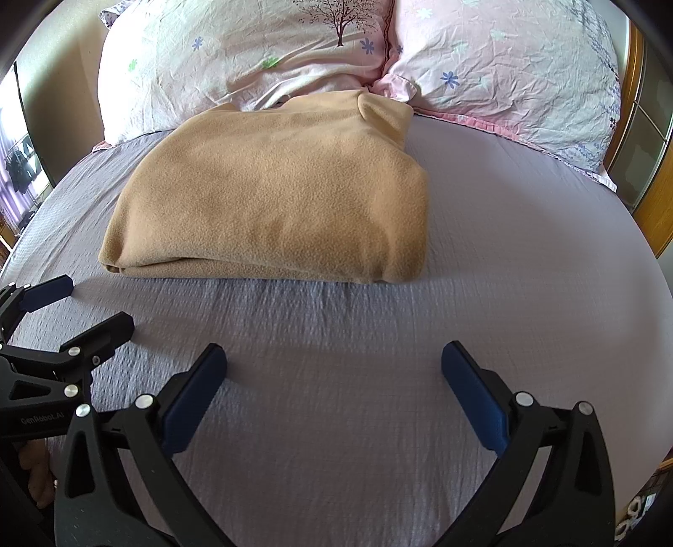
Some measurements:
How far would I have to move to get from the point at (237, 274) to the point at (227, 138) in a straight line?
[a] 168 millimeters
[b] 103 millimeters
[b] 103 millimeters
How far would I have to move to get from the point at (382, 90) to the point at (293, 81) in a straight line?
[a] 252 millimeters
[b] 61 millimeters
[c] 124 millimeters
[c] 124 millimeters
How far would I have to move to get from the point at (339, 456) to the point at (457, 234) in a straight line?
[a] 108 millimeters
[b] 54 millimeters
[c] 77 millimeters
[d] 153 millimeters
[d] 153 millimeters
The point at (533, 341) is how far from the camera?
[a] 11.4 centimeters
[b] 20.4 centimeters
[a] 11.4 centimeters
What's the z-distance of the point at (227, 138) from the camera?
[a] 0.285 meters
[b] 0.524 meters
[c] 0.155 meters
[c] 0.155 meters
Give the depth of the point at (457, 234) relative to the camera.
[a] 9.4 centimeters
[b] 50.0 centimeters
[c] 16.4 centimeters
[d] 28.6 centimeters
[c] 16.4 centimeters
